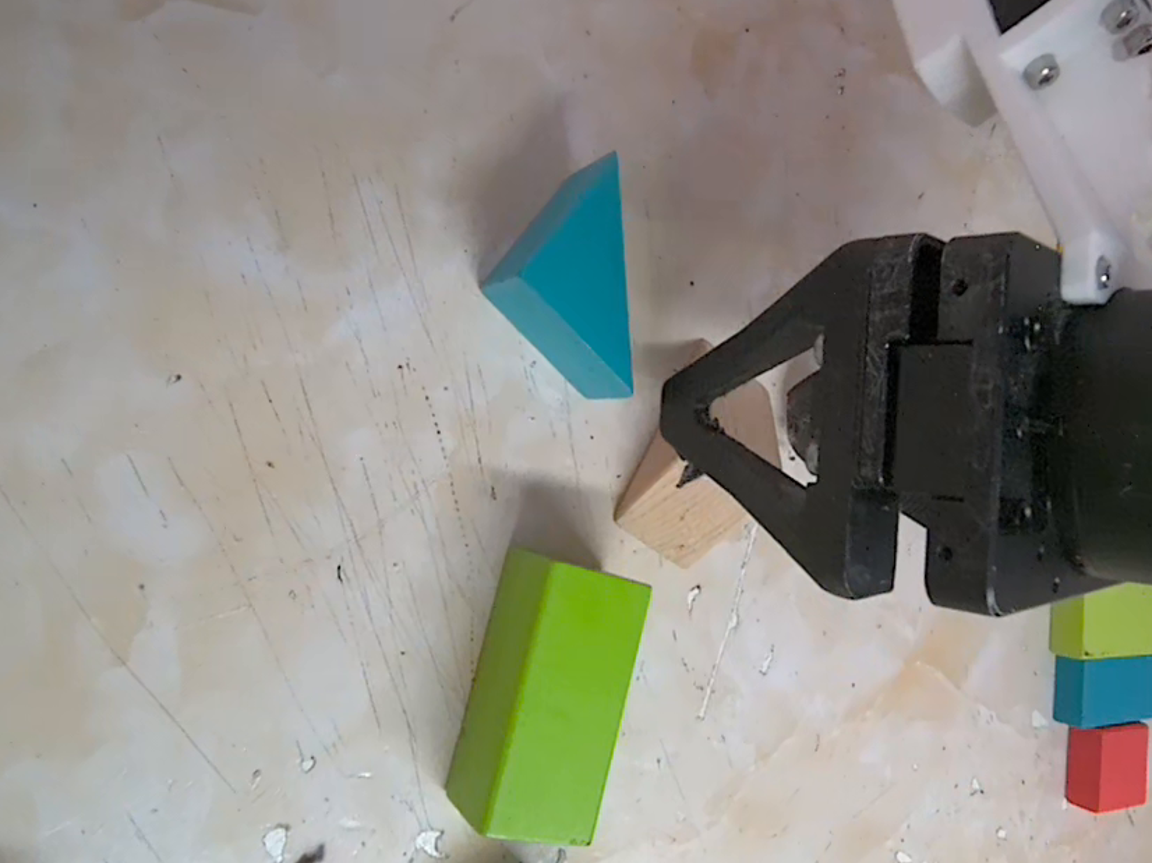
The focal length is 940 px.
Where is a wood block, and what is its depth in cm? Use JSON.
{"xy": [569, 615], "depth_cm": 22.2}
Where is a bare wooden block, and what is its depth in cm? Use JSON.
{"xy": [671, 510], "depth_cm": 26.8}
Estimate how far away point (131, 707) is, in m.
0.199
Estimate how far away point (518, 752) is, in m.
0.215
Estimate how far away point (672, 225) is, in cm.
27.1
